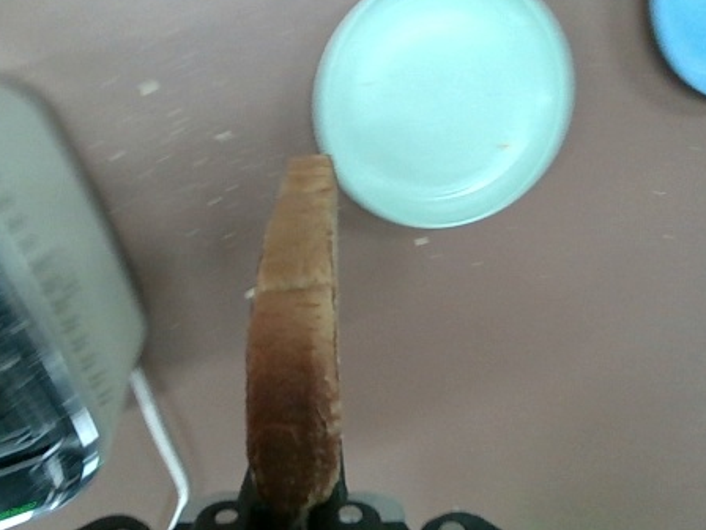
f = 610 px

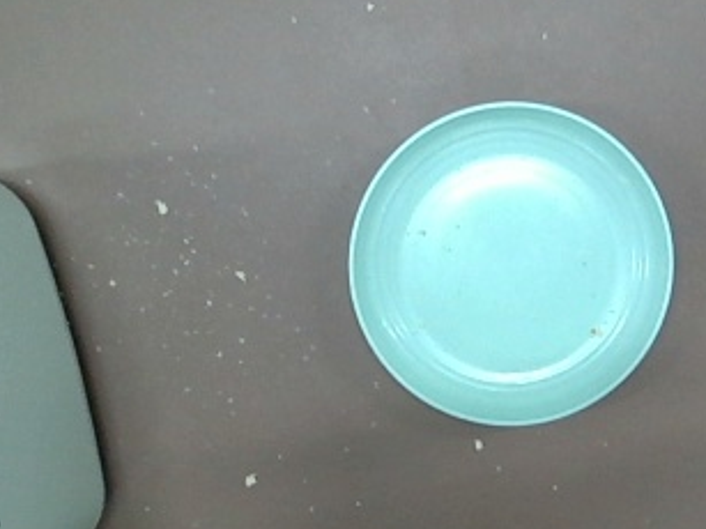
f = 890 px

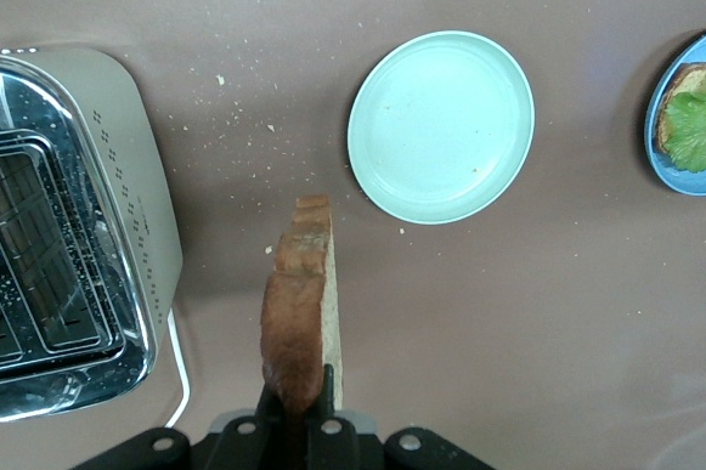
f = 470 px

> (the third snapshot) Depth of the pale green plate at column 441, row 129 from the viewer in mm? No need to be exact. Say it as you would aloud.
Four hundred ninety-five millimetres
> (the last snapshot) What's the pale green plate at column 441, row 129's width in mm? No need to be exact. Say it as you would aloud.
One hundred ninety-eight millimetres
